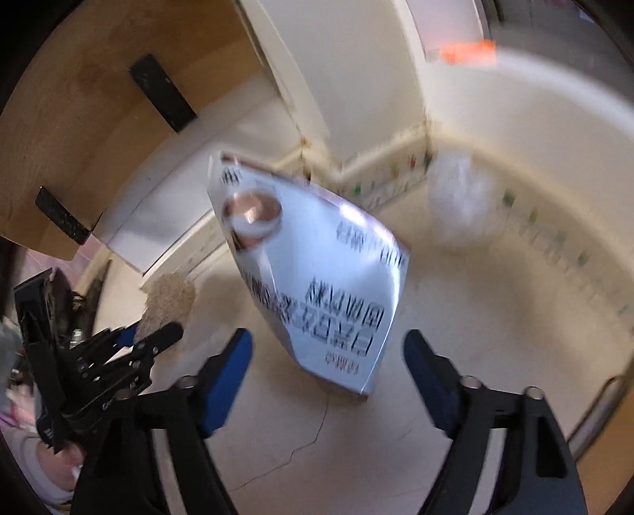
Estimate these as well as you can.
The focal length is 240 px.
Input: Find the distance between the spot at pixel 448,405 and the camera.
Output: about 6.2 cm
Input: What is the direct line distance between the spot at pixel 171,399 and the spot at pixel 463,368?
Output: about 11.9 cm
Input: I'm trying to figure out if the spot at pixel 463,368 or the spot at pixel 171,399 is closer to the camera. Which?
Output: the spot at pixel 171,399
